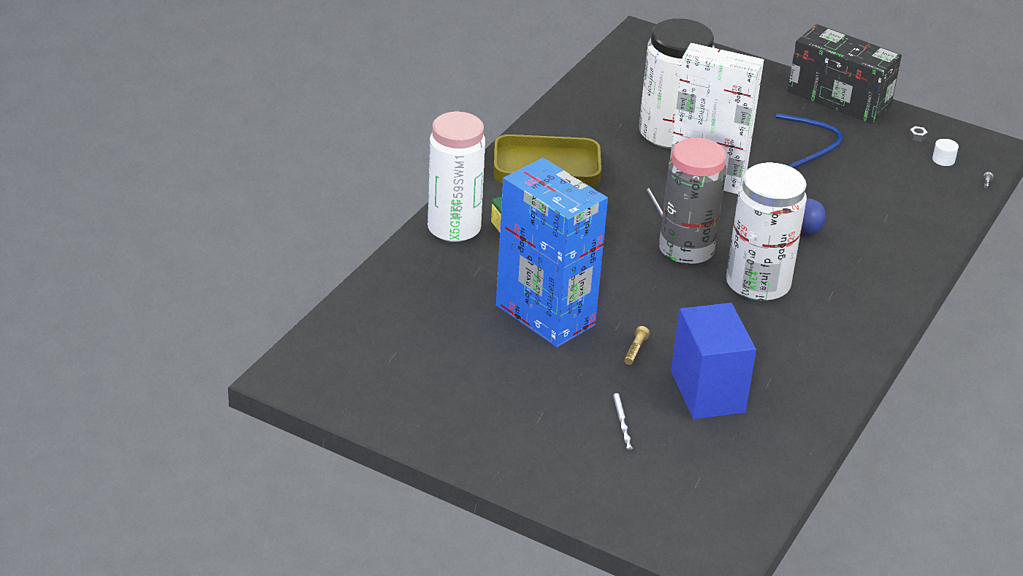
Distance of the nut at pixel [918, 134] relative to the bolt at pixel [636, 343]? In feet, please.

2 feet

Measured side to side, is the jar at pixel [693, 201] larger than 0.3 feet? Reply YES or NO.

NO

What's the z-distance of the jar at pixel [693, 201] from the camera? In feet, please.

7 feet

